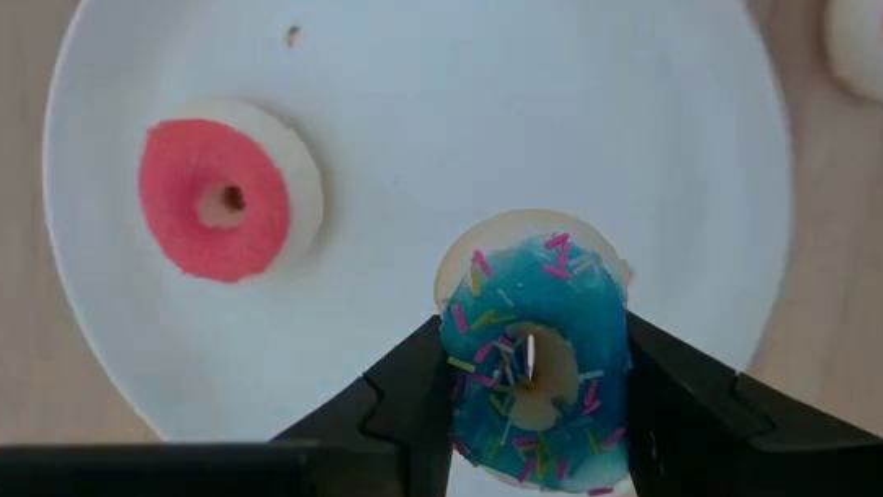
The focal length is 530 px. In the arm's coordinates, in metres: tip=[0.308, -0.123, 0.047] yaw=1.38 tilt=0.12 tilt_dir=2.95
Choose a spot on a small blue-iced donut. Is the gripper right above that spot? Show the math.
Small blue-iced donut: at (536, 369)
Where the gripper would land: (525, 323)
Error right in the image ≈ 0.001 m
Error up in the image ≈ 0.000 m
Image right, in the arm's axes = (cos(yaw), sin(yaw)) = (cos(1.38), sin(1.38)) = (0.190, 0.982)
Image up, in the arm's axes = (-sin(yaw), cos(yaw)) = (-0.982, 0.190)
Move = error right * image right + error up * image up = 0.001 * (0.190, 0.982) + 0.000 * (-0.982, 0.190) = (0.000, 0.001) m
Target = tip + move = (0.308, -0.123) + (0.000, 0.001) = (0.308, -0.122) m
Length of the move = sqrt(0.000^2 + 0.001^2) = 0.001 m
Lined up (within 0.02 m)? 0.001 < 0.02, so yes
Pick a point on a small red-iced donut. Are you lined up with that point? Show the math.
Small red-iced donut: at (230, 196)
Where the gripper would land: (525, 323)
Error right in the image ≈ -0.076 m
Error up in the image ≈ 0.021 m
Image right, in the arm's axes = (cos(yaw), sin(yaw)) = (cos(1.38), sin(1.38)) = (0.190, 0.982)
Image up, in the arm's axes = (-sin(yaw), cos(yaw)) = (-0.982, 0.190)
Move = error right * image right + error up * image up = -0.076 * (0.190, 0.982) + 0.021 * (-0.982, 0.190) = (-0.035, -0.071) m
Target = tip + move = (0.308, -0.123) + (-0.035, -0.071) = (0.273, -0.194) m
Length of the move = sqrt((-0.035)^2 + (-0.071)^2) = 0.079 m
Lined up (within 0.02 m)? 0.079 >= 0.02, so no
